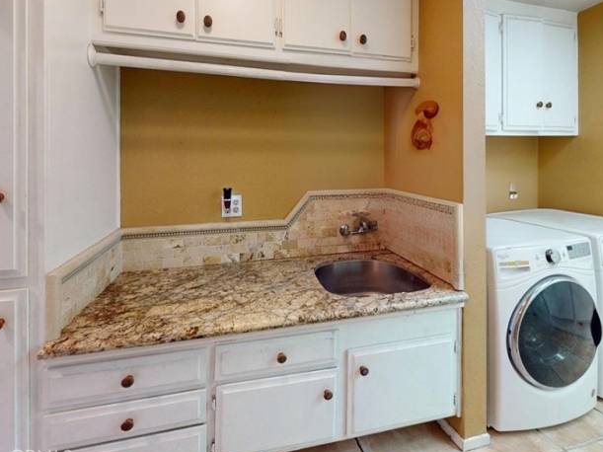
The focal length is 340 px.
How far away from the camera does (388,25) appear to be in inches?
69.1

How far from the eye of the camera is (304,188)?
6.87 ft

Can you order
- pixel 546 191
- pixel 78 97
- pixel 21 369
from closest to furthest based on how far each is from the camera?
pixel 21 369 → pixel 78 97 → pixel 546 191

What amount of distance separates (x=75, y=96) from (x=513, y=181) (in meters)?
2.92

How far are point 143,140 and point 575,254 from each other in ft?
7.62

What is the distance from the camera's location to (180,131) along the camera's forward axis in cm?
186

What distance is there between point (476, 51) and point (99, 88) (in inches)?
64.8

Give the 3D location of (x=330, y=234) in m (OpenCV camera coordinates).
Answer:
(0.18, 0.05, 2.15)

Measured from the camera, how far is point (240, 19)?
60.8 inches

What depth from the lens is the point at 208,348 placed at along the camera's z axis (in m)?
1.27

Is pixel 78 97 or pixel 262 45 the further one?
pixel 262 45

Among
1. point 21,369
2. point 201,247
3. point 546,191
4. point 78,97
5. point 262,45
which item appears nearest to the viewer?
point 21,369

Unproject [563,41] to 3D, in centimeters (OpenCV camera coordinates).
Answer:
(186, -131, 244)

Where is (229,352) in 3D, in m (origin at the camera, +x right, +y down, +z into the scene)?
(-0.27, 0.48, 1.29)

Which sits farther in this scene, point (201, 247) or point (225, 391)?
point (201, 247)

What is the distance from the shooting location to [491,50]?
2.24m

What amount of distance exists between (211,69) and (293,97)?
24.4 inches

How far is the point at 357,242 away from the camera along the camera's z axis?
2.20 meters

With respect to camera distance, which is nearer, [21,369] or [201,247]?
[21,369]

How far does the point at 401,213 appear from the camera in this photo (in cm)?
201

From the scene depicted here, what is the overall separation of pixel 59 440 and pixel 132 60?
143 centimetres

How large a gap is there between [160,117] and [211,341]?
4.02 ft

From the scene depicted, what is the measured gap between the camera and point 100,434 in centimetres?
117
